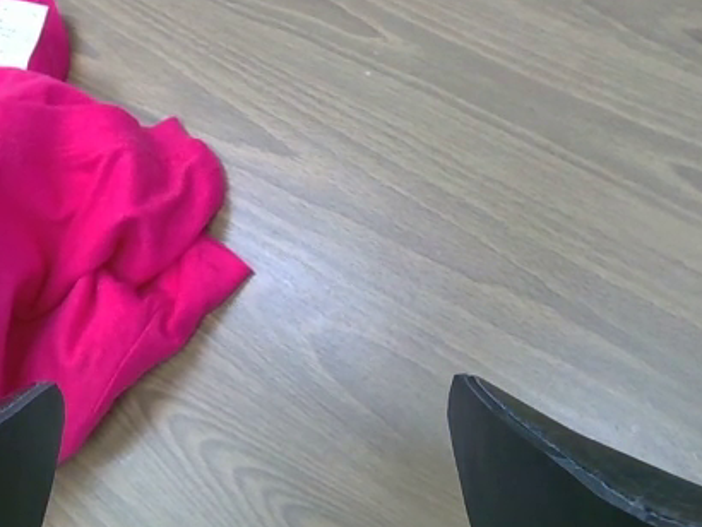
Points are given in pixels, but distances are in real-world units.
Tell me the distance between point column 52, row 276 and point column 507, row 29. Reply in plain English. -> Straight-line distance, point column 52, row 276 to point column 507, row 29: 238 mm.
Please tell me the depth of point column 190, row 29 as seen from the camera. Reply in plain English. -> Looking through the camera, point column 190, row 29 is about 362 mm away.
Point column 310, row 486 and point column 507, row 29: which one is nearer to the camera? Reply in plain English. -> Between point column 310, row 486 and point column 507, row 29, the lens is nearest to point column 310, row 486.
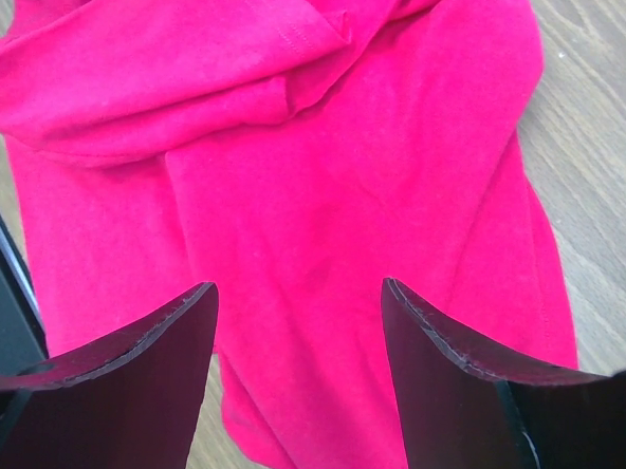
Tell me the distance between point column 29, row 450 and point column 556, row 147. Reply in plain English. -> Straight-line distance, point column 29, row 450 to point column 556, row 147: 268 mm.
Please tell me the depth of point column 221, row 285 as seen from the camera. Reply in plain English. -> Looking through the camera, point column 221, row 285 is about 247 mm away.
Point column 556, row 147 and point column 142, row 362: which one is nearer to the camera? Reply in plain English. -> Between point column 556, row 147 and point column 142, row 362, the lens is nearest to point column 142, row 362.
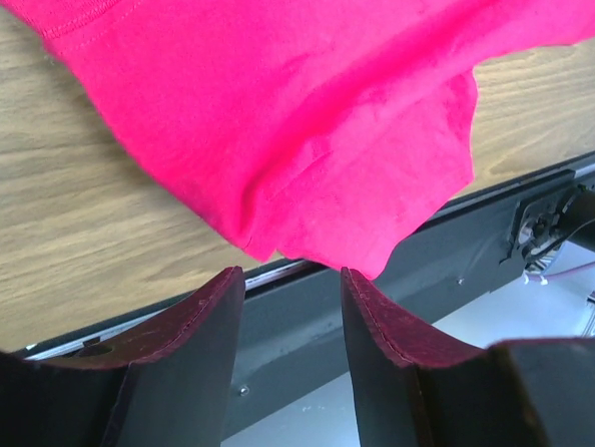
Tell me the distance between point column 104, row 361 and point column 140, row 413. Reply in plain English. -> Straight-line distance, point column 104, row 361 to point column 140, row 413: 11 mm.
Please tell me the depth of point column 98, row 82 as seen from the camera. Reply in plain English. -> Looking through the camera, point column 98, row 82 is about 149 mm away.
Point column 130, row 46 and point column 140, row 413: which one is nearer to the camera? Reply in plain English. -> Between point column 130, row 46 and point column 140, row 413, the lens is nearest to point column 140, row 413.
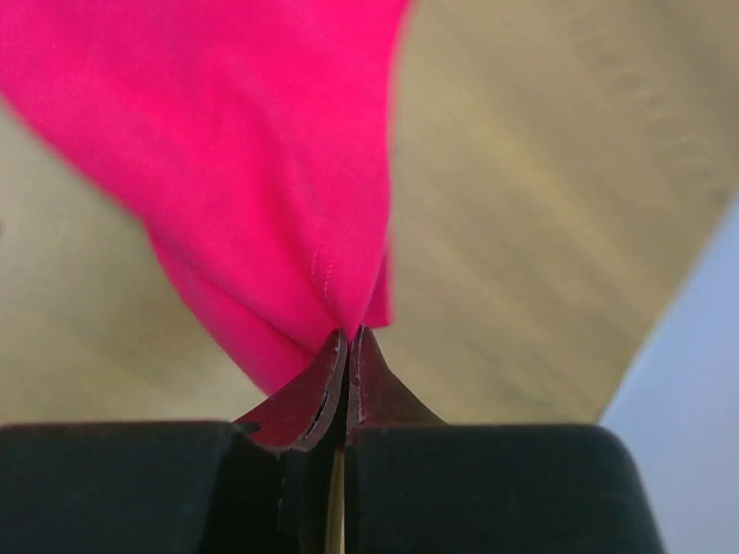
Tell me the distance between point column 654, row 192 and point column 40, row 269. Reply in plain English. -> Straight-line distance, point column 654, row 192 to point column 40, row 269: 398 mm.
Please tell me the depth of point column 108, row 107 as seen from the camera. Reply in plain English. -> Looking through the camera, point column 108, row 107 is about 208 mm away.
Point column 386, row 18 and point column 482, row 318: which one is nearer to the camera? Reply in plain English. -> Between point column 386, row 18 and point column 482, row 318, the lens is nearest to point column 386, row 18.
